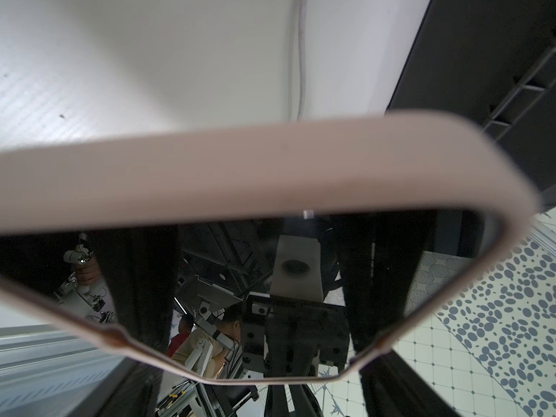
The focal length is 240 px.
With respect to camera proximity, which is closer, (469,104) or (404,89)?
(469,104)

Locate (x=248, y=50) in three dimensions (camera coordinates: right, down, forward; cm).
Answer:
(-1.8, -8.9, 14.3)

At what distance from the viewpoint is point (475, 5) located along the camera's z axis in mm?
188

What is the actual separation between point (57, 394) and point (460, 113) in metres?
0.54

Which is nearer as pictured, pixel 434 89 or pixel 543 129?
pixel 543 129

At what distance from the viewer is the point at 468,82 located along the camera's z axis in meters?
0.22

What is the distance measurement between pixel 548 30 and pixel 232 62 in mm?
199

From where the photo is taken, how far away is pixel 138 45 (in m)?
0.11

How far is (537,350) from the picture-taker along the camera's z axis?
2.062ft

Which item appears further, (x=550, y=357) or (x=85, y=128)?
(x=550, y=357)

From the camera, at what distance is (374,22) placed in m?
0.19

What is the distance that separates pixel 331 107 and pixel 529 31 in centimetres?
13.4

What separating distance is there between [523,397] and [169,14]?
0.93 metres

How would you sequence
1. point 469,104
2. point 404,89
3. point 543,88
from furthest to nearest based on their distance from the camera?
point 404,89
point 469,104
point 543,88

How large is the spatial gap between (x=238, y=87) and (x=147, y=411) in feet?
0.52

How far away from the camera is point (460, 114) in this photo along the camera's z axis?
237 mm

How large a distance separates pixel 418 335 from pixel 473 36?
27.51 inches

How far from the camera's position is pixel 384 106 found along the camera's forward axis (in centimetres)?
30.3

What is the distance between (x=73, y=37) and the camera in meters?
0.09

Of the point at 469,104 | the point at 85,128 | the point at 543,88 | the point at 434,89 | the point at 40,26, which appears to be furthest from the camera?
the point at 434,89

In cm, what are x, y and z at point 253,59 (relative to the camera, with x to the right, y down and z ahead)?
(-1.6, -8.7, 14.9)

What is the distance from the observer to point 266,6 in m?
0.13

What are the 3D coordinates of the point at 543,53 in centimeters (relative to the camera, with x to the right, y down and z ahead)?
(16.8, -9.2, 16.4)
